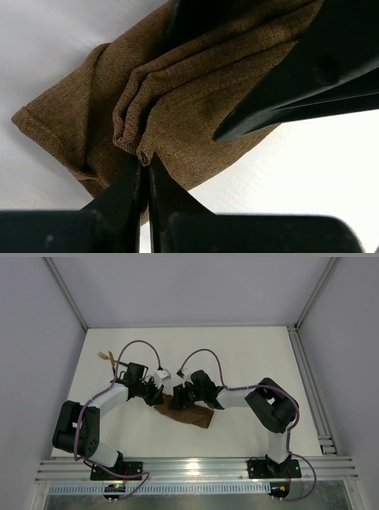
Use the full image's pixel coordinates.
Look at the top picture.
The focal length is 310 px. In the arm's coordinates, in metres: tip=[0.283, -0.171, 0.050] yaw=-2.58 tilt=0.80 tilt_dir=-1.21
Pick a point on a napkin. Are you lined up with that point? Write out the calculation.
Napkin: pixel (158, 102)
Where the gripper would land if it went straight down: (139, 156)
Gap right in the picture ≈ 0.010 m
Gap up in the picture ≈ 0.028 m
Picture right, in the arm's axes = (cos(yaw), sin(yaw)) = (cos(-2.58), sin(-2.58)) = (-0.846, -0.533)
Picture up, in the arm's axes = (-sin(yaw), cos(yaw)) = (0.533, -0.846)
Move = gap right * picture right + gap up * picture up = 0.010 * (-0.846, -0.533) + 0.028 * (0.533, -0.846) = (0.006, -0.029) m
Goal = tip + move = (0.283, -0.171) + (0.006, -0.029) = (0.289, -0.200) m
Distance to move = sqrt(0.006^2 + (-0.029)^2) = 0.030 m
Lined up (within 0.02 m)? 0.030 >= 0.02, so no
